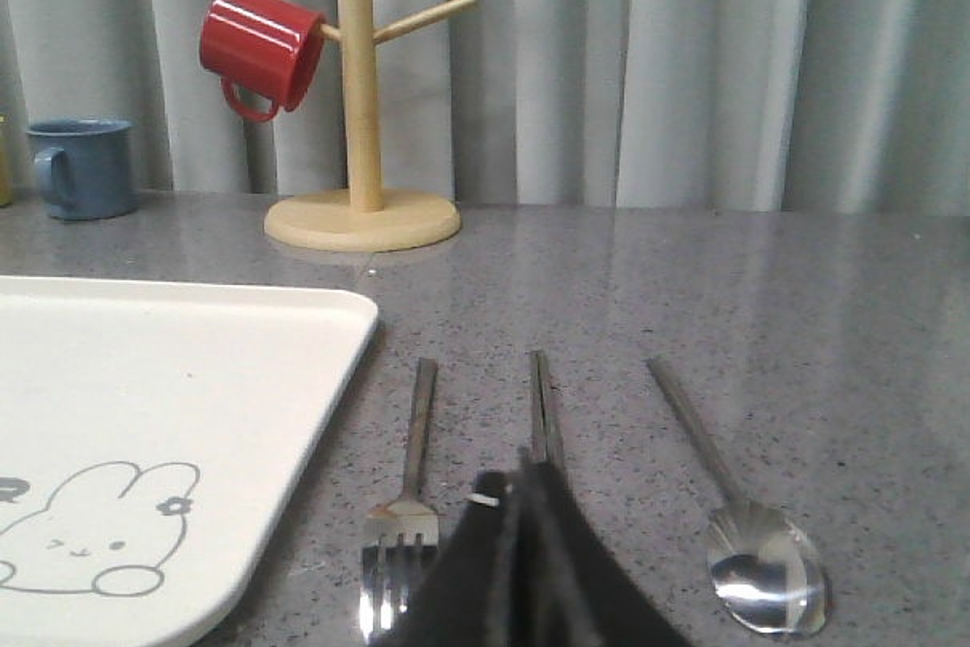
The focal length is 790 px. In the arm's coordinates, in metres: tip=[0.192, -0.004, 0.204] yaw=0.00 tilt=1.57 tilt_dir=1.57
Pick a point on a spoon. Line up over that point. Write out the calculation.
Spoon: pixel (753, 548)
Going straight down, the gripper lands: below the picture
Offset right in the picture ~ 0.073 m
Offset up in the picture ~ 0.122 m
Picture right, in the arm's axes = (cos(yaw), sin(yaw)) = (cos(0.00), sin(0.00)) = (1.000, 0.000)
Picture up, in the arm's axes = (-sin(yaw), cos(yaw)) = (0.000, 1.000)
Move = offset right * picture right + offset up * picture up = 0.073 * (1.000, 0.000) + 0.122 * (0.000, 1.000) = (0.073, 0.122) m
Goal = tip + move = (0.192, -0.004) + (0.073, 0.122) = (0.265, 0.118) m
Distance to move = sqrt(0.073**2 + 0.122**2) = 0.142 m
Already lined up (within 0.02 m)? 0.142 >= 0.02, so no
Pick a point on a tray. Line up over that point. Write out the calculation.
Tray: pixel (162, 364)
Going straight down, the gripper lands: below the picture
Offset right in the picture ~ -0.173 m
Offset up in the picture ~ 0.245 m
Picture right, in the arm's axes = (cos(yaw), sin(yaw)) = (cos(0.00), sin(0.00)) = (1.000, 0.000)
Picture up, in the arm's axes = (-sin(yaw), cos(yaw)) = (0.000, 1.000)
Move = offset right * picture right + offset up * picture up = -0.173 * (1.000, 0.000) + 0.245 * (0.000, 1.000) = (-0.173, 0.245) m
Goal = tip + move = (0.192, -0.004) + (-0.173, 0.245) = (0.019, 0.241) m
Distance to move = sqrt((-0.173)**2 + 0.245**2) = 0.300 m
Already lined up (within 0.02 m)? 0.300 >= 0.02, so no
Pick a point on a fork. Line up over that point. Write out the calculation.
Fork: pixel (408, 494)
Going straight down, the gripper lands: below the picture
Offset right in the picture ~ -0.043 m
Offset up in the picture ~ 0.143 m
Picture right, in the arm's axes = (cos(yaw), sin(yaw)) = (cos(0.00), sin(0.00)) = (1.000, 0.000)
Picture up, in the arm's axes = (-sin(yaw), cos(yaw)) = (0.000, 1.000)
Move = offset right * picture right + offset up * picture up = -0.043 * (1.000, 0.000) + 0.143 * (0.000, 1.000) = (-0.043, 0.143) m
Goal = tip + move = (0.192, -0.004) + (-0.043, 0.143) = (0.149, 0.139) m
Distance to move = sqrt((-0.043)**2 + 0.143**2) = 0.149 m
Already lined up (within 0.02 m)? 0.149 >= 0.02, so no
